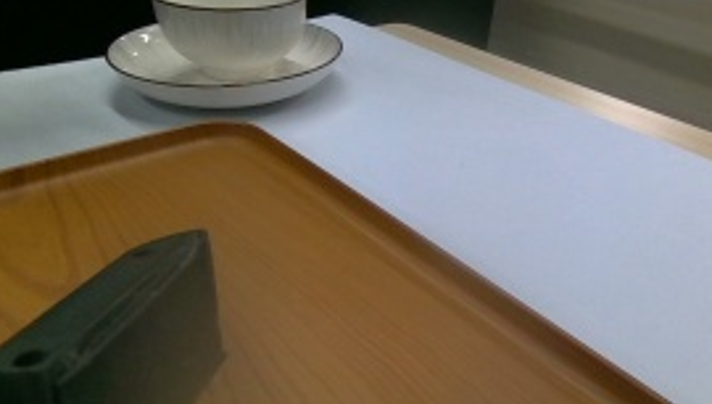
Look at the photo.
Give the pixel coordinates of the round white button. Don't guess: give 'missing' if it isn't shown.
missing
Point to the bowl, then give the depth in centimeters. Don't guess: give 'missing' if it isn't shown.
column 228, row 22, 41.8 cm
